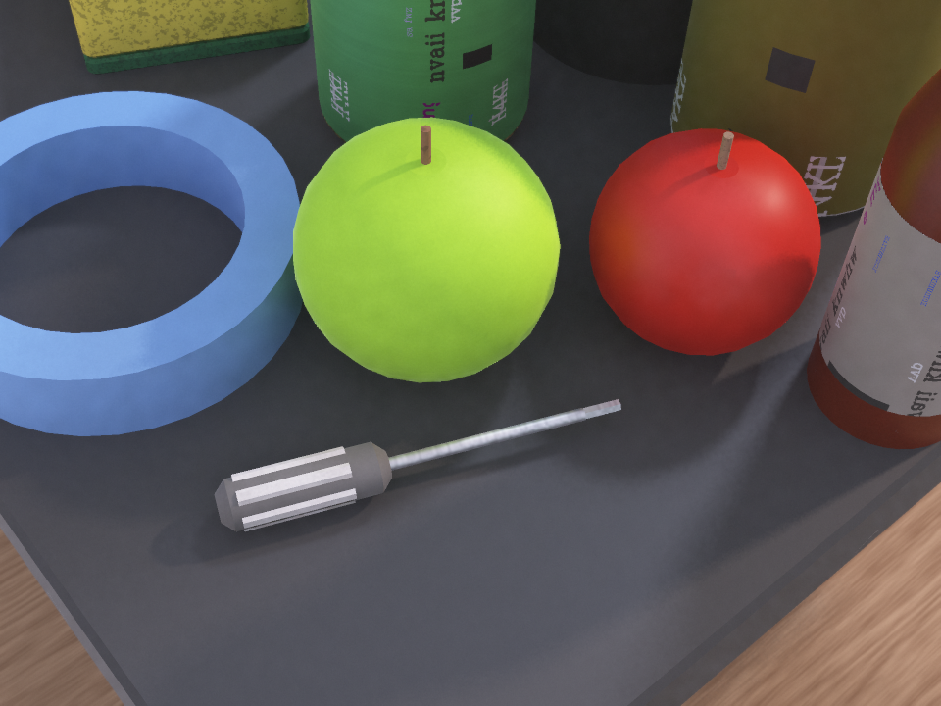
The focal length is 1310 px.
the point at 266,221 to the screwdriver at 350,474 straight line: 0.078 m.
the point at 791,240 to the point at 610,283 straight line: 0.046 m.
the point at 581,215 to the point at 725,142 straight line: 0.079 m.
